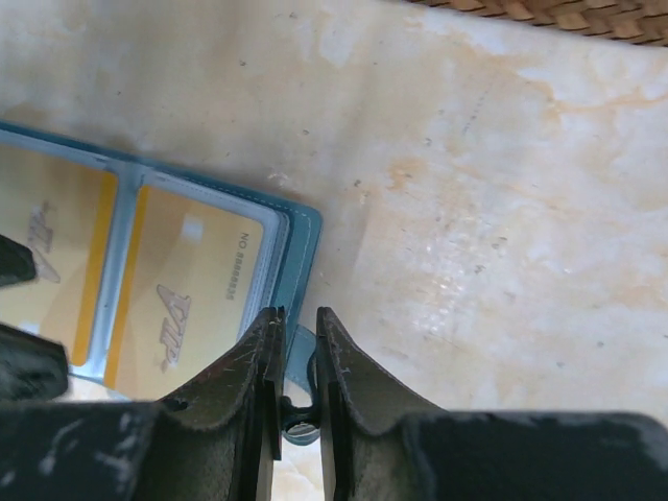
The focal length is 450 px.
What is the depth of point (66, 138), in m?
0.185
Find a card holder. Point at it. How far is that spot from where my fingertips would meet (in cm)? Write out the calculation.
Where the fingertips would meet: pixel (299, 316), depth ≈ 14.9 cm
Card holder: pixel (171, 249), depth ≈ 16.8 cm
Ahead = object depth - fingertip depth = 16.8 - 14.9 = 1.9 cm
Right of the fingertips ≈ -4.8 cm
Down from the fingertips ≈ -2.2 cm
Straight-line distance = √(ahead² + right² + down²) = √(1.9² + (-4.8)² + (-2.2)²) = 5.6 cm
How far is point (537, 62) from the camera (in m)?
0.169
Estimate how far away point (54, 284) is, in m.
0.183
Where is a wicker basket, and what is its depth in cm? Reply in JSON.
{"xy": [635, 21], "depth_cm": 14.7}
